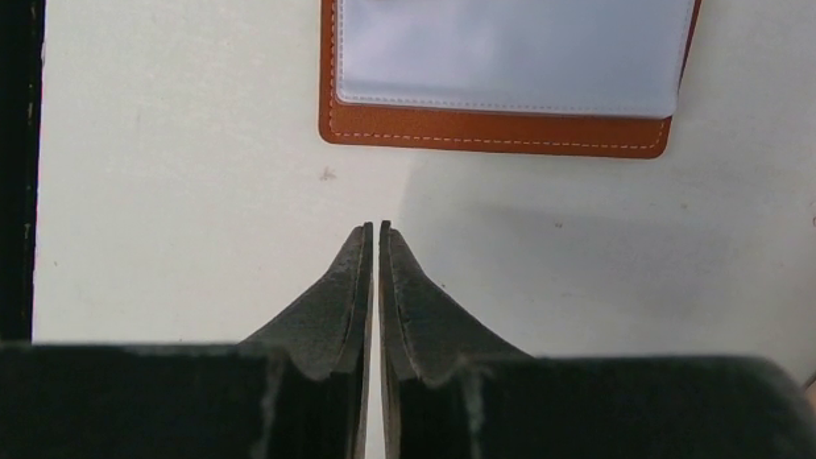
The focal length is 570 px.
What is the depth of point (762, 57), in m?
0.17
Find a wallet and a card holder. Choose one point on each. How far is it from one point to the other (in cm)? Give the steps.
Wallet: pixel (509, 53), depth ~ 15.2 cm
Card holder: pixel (455, 107), depth ~ 15.7 cm
Offset in the image plane ~ 2.0 cm
Depth offset = 15.7 - 15.2 = 0.5 cm
Total distance = sqrt(offset in the image plane**2 + depth offset**2) = sqrt(2.0**2 + 0.5**2) = 2.1 cm
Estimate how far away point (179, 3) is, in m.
0.16
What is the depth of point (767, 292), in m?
0.20
